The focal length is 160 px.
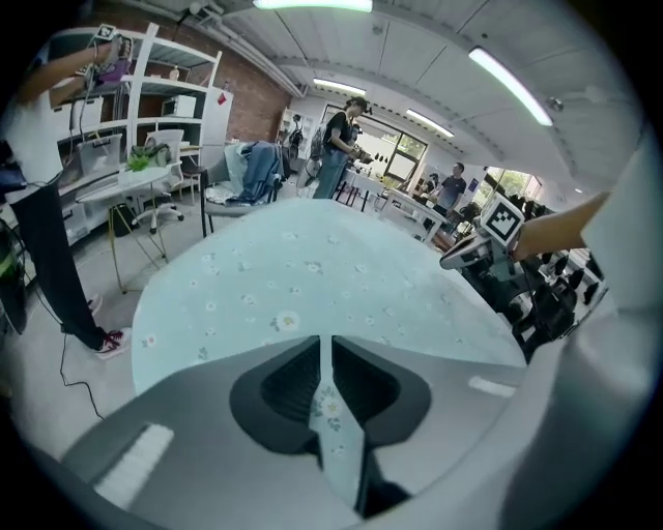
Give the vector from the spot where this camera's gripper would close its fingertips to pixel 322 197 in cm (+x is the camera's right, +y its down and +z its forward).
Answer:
(-5.2, -84.2, 167.8)

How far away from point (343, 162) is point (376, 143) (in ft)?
13.202

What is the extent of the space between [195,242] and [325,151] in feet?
5.080

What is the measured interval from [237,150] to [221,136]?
5.878 feet

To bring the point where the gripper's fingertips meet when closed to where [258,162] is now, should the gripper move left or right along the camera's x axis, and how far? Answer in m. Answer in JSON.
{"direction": "left", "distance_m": 0.444}

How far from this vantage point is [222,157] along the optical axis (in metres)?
0.862

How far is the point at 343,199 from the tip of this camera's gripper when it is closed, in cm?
366.5

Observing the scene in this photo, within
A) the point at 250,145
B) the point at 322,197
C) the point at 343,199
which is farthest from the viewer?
the point at 343,199

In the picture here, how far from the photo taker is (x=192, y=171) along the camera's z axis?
4.339 ft

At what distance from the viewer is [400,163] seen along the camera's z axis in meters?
4.304

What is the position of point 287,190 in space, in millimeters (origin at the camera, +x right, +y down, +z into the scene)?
(-773, -1435, 2902)

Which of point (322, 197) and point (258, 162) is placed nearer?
point (258, 162)

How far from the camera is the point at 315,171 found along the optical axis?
1654mm

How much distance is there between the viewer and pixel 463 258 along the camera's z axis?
0.251m

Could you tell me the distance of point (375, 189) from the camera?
8.714 feet

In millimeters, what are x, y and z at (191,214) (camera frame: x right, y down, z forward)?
(-1496, -534, 1371)

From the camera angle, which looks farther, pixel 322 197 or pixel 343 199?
pixel 343 199

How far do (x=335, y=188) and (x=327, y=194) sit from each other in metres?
0.133

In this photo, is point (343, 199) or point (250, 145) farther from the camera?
point (343, 199)

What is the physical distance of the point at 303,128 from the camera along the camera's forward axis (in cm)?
382.5

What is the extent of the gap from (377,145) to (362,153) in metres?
4.025

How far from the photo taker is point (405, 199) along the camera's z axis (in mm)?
1235

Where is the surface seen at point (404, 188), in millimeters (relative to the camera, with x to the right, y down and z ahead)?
(2473, -2348, 4376)

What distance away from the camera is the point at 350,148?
4.588 feet

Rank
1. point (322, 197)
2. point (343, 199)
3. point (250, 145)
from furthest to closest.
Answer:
point (343, 199), point (322, 197), point (250, 145)

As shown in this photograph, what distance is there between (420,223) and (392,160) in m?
4.124
